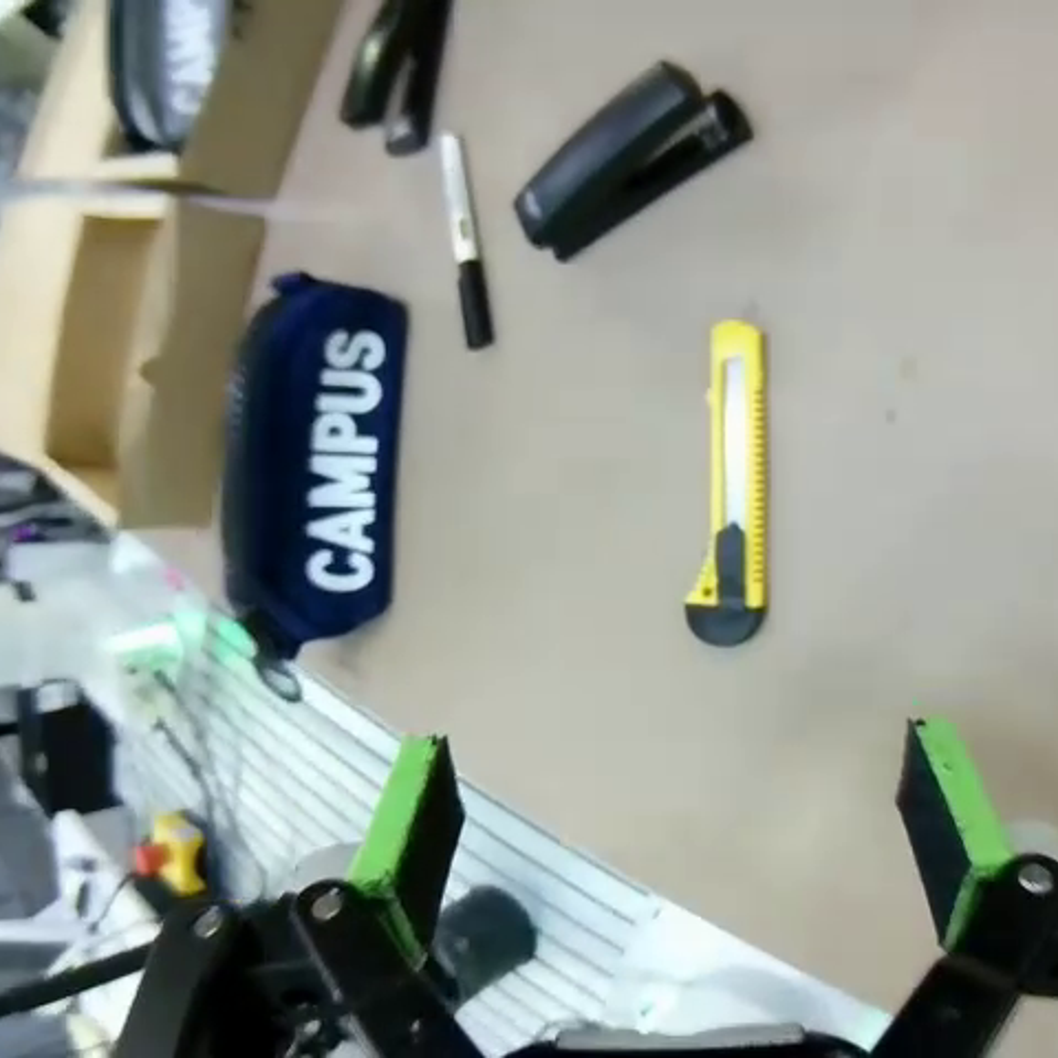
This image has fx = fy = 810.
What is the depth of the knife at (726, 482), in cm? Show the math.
Real span ~ 14.7 cm
Edge pixels: (726, 320), (726, 646)
Span in the image = 646 - 320 = 326 px
Depth = focal length * real span / span in the image = 810 * 14.7 / 326 = 36.5 cm
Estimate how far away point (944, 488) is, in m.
0.317
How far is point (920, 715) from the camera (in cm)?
32.6
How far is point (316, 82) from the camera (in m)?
0.496
